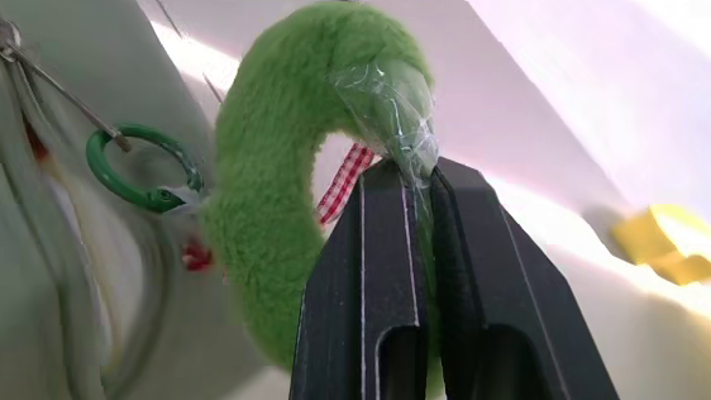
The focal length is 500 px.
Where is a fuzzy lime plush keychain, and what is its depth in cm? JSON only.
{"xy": [284, 104], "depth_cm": 10.6}
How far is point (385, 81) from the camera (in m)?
0.097
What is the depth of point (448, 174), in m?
0.086
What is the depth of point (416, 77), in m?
0.100
